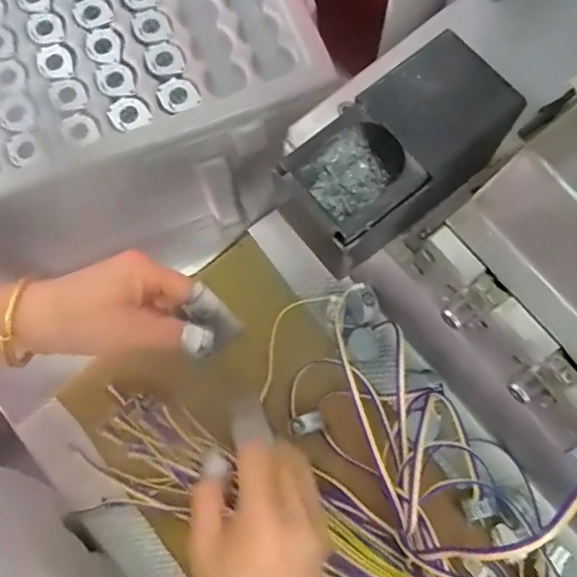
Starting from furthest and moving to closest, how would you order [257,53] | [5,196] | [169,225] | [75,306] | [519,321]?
[169,225] → [257,53] → [5,196] → [75,306] → [519,321]

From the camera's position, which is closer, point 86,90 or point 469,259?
point 469,259

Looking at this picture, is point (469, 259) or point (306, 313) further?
point (306, 313)

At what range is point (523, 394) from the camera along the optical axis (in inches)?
9.44

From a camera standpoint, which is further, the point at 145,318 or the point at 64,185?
the point at 64,185

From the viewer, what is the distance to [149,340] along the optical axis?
1.055ft

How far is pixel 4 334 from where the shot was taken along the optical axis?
0.932 feet

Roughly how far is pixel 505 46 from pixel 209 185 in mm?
230

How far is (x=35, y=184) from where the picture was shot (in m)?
0.347

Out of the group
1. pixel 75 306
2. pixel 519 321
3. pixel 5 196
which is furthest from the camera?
pixel 5 196

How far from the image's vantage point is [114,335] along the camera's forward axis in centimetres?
31.2

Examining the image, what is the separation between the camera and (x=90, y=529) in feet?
1.202

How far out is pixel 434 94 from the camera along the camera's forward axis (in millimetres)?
248

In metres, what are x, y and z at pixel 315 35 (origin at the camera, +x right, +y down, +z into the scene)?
(0.019, -0.176, 0.367)

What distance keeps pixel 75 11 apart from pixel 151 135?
0.126 m

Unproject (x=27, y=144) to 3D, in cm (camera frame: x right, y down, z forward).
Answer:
(-17.7, -9.8, 35.8)

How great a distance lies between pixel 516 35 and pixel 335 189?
6.64 inches

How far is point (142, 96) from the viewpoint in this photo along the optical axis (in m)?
0.370

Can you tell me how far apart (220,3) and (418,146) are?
0.746ft

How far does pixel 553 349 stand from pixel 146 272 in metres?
0.216

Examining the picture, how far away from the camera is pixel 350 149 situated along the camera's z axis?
0.276 metres

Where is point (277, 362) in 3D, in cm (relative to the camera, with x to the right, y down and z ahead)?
(-0.8, 5.6, 39.4)

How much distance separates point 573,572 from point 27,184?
0.452m
